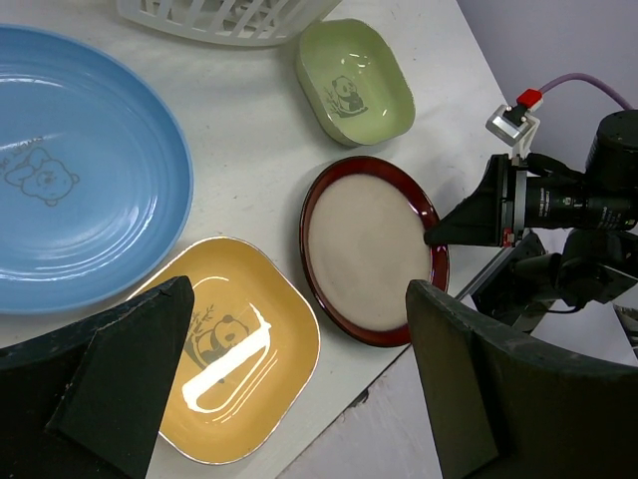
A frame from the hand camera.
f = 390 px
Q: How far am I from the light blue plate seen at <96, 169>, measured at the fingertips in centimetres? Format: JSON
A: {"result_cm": 22.7}
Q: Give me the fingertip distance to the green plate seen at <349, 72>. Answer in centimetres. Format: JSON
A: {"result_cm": 39.2}
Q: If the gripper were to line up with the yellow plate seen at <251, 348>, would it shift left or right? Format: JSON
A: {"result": "left"}
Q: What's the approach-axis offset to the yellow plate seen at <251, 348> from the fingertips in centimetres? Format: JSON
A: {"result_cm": 5.8}
